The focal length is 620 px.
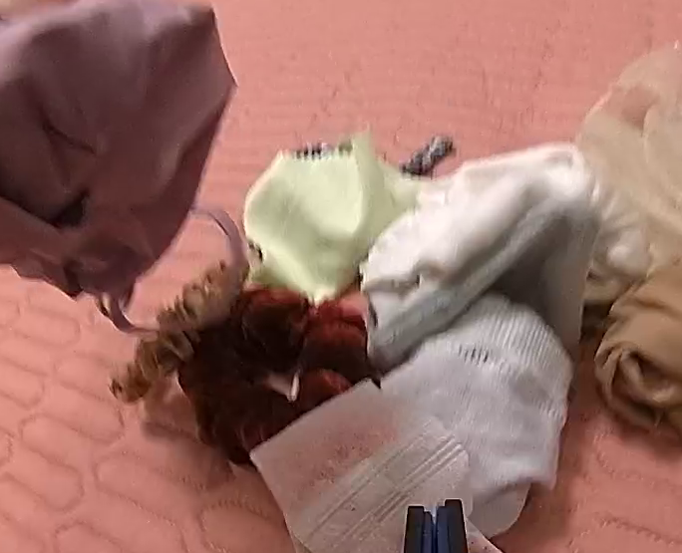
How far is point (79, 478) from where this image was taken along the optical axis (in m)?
0.240

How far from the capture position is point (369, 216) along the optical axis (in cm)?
23.6

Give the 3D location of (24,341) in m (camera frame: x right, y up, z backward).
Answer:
(-0.183, -0.030, -0.321)

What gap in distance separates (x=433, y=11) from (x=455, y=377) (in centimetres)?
37.3

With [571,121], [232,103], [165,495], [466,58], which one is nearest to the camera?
[165,495]

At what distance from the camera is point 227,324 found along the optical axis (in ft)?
0.700

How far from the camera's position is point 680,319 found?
174 millimetres

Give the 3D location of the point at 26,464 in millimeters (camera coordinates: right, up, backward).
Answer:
(-152, -81, -256)

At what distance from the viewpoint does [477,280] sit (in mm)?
174

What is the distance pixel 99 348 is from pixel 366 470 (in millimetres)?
192

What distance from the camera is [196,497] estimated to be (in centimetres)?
21.6

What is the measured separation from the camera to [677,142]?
25.2cm

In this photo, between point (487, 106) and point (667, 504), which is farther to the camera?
point (487, 106)

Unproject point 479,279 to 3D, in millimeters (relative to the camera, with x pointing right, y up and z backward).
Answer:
(39, -1, -173)

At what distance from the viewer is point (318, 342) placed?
189 millimetres

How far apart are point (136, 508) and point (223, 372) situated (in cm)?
7.0

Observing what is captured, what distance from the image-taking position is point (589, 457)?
17.6 cm

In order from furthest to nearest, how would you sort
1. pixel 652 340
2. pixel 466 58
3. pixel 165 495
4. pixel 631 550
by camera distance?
pixel 466 58 > pixel 165 495 > pixel 652 340 > pixel 631 550

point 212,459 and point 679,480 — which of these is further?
point 212,459

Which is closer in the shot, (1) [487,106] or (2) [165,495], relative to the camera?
(2) [165,495]

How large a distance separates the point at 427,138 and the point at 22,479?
266 millimetres

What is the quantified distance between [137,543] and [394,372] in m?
0.124

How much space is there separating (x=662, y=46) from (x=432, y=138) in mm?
172
